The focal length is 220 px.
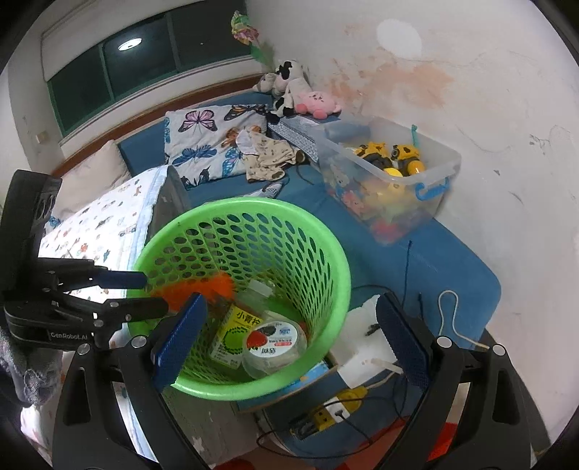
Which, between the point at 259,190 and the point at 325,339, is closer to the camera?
the point at 325,339

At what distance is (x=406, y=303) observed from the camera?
0.471 metres

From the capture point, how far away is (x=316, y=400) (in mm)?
347

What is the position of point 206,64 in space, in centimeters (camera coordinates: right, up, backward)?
(-75.5, 150.6, -146.0)

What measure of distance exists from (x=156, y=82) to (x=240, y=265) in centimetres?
200.3

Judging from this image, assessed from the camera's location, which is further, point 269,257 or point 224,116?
point 224,116

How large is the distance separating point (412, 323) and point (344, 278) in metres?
0.145

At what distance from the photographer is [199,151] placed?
3.462 ft

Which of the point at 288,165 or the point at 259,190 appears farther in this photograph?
the point at 288,165

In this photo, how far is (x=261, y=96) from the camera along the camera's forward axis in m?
1.165

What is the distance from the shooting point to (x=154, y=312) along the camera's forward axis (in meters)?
0.141

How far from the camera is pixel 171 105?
1.192m

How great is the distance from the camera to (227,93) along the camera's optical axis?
1300 millimetres

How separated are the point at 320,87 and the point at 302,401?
129.9cm

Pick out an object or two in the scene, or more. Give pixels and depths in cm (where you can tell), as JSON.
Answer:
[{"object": "yellow-green labelled bottle", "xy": [235, 336], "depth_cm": 31.3}, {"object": "clear toy bin", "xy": [391, 174]}, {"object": "printed lid", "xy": [275, 344], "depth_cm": 27.5}, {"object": "blue mattress", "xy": [452, 260], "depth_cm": 52.7}]

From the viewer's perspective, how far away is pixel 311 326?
34.5 cm

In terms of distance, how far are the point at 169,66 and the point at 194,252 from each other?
203.5 cm

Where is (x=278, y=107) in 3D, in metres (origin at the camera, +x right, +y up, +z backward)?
(-0.071, 0.709, -1.117)
